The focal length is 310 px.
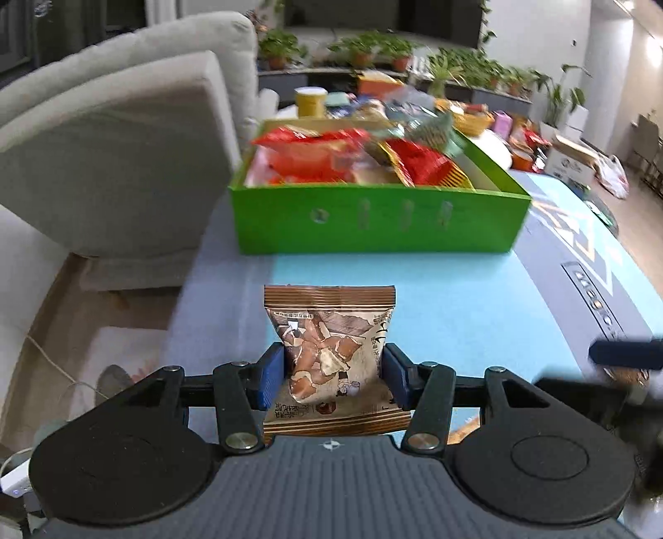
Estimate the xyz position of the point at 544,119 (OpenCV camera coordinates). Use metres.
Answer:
(2.139, -1.586, 2.265)

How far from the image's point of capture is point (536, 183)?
441 millimetres

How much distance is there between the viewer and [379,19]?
5.717ft

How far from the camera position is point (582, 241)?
322mm

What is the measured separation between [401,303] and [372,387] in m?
0.112

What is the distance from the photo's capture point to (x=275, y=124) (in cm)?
37.9

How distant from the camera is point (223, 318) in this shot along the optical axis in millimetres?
227

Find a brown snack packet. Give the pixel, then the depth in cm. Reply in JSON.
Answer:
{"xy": [330, 332], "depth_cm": 15.6}

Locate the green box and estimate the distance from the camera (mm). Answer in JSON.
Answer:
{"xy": [373, 224], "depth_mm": 265}

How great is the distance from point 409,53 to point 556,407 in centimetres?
258.5

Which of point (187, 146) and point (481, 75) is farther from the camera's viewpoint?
point (481, 75)

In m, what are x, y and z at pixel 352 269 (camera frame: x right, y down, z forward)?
(0.018, -0.007, 0.271)

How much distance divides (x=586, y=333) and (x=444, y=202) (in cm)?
19.0

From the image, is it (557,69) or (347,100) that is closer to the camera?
(347,100)

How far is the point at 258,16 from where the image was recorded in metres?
1.632

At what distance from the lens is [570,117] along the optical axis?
6.757 feet

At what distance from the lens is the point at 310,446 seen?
0.195ft

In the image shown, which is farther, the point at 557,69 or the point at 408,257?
the point at 557,69

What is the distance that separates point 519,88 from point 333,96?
227.7 centimetres

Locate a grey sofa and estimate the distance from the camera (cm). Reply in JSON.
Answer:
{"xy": [112, 137], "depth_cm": 33.0}
